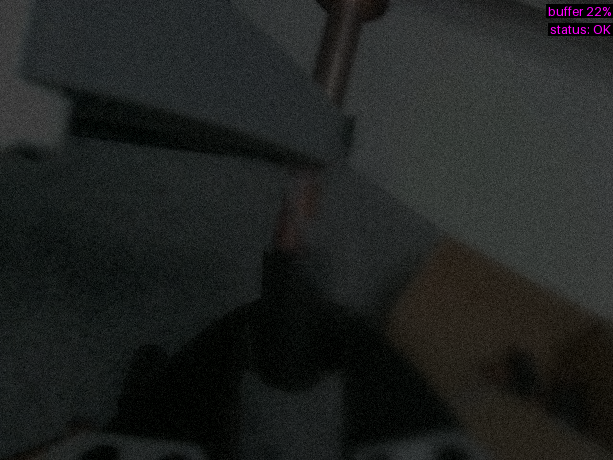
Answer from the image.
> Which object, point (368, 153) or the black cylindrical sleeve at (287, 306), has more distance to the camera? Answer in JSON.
{"value": "point (368, 153)"}
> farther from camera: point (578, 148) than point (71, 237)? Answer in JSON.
{"value": true}
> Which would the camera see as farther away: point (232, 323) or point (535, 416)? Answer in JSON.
{"value": "point (535, 416)"}
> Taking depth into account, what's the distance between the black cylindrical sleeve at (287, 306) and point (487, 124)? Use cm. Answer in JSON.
{"value_cm": 42.4}
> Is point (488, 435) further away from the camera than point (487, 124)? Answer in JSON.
{"value": false}
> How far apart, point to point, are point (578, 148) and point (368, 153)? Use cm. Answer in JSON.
{"value_cm": 24.2}
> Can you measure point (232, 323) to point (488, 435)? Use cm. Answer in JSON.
{"value_cm": 22.2}
